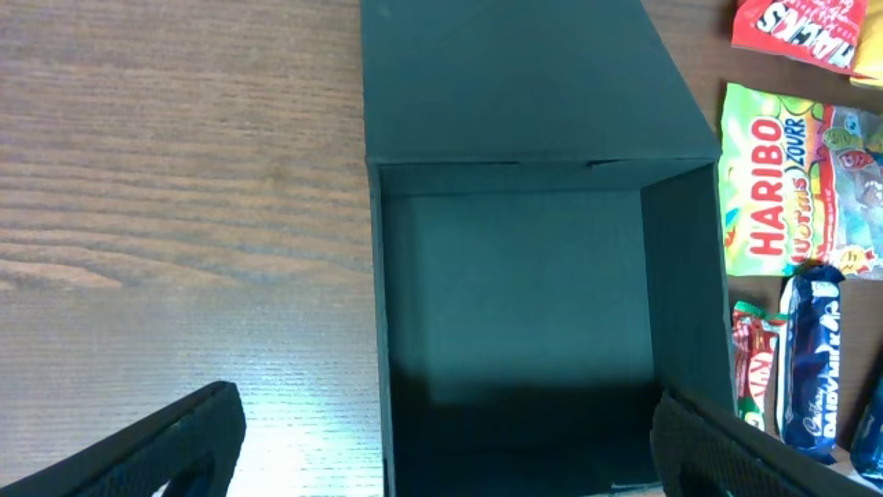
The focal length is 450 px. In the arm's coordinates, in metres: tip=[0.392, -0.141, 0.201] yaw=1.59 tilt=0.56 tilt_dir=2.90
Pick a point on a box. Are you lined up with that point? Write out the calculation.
Box: at (549, 289)
Spot straight below the gripper: (391, 324)
Gap right in the image ≈ 0.110 m
Gap up in the image ≈ 0.025 m
Image right, in the arm's axes = (cos(yaw), sin(yaw)) = (cos(1.59), sin(1.59)) = (-0.019, 1.000)
Image up, in the arm's axes = (-sin(yaw), cos(yaw)) = (-1.000, -0.019)
Move = gap right · image right + gap up · image up = 0.110 · (-0.019, 1.000) + 0.025 · (-1.000, -0.019) = (-0.027, 0.110) m
Target = tip + move = (0.392, -0.141) + (-0.027, 0.110) = (0.365, -0.031) m
Distance to move = √((-0.027)² + 0.110²) = 0.113 m
Lined up (within 0.02 m)? 0.113 ≥ 0.02, so no
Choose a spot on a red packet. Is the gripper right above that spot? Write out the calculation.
Red packet: at (805, 29)
Spot straight below the gripper: (391, 324)
Gap right in the image ≈ 0.298 m
Gap up in the image ≈ 0.217 m
Image right, in the arm's axes = (cos(yaw), sin(yaw)) = (cos(1.59), sin(1.59)) = (-0.019, 1.000)
Image up, in the arm's axes = (-sin(yaw), cos(yaw)) = (-1.000, -0.019)
Move = gap right · image right + gap up · image up = 0.298 · (-0.019, 1.000) + 0.217 · (-1.000, -0.019) = (-0.223, 0.294) m
Target = tip + move = (0.392, -0.141) + (-0.223, 0.294) = (0.169, 0.153) m
Distance to move = √((-0.223)² + 0.294²) = 0.369 m
Lined up (within 0.02 m)? 0.369 ≥ 0.02, so no
